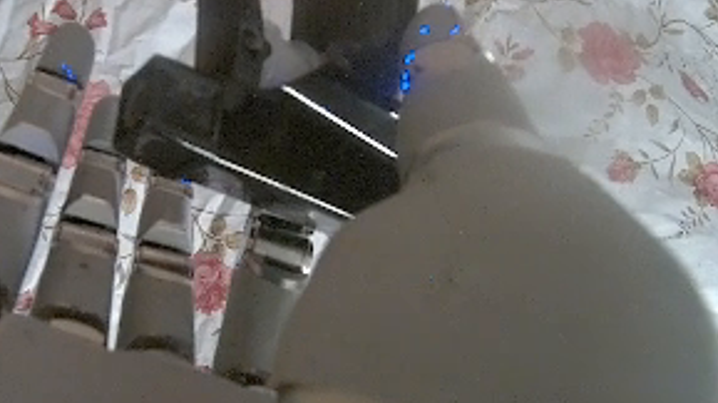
1. Please tell me whether the spot at column 383, row 88 or the spot at column 587, row 31 is farther from the camera. Answer in a sentence.
That's the spot at column 587, row 31.
2. Please tell me whether the spot at column 296, row 68 or the spot at column 222, row 250 is farther from the camera. Answer in a sentence.
That's the spot at column 222, row 250.
3. What depth would a depth sensor at the camera report for the spot at column 274, row 85? Tell me briefly.
Maybe 13.5 centimeters.
4. Would you say the spot at column 371, row 63 sits under 20 centimeters away from the camera?
Yes
5. How far is the spot at column 204, row 162 from where the picture was taken? Tell me briefly.
13.4 centimeters, roughly.
6. Tell me how far it is between the spot at column 383, row 88 and the spot at column 222, row 250. Tell me briefly.
Roughly 40.2 centimeters in a straight line.
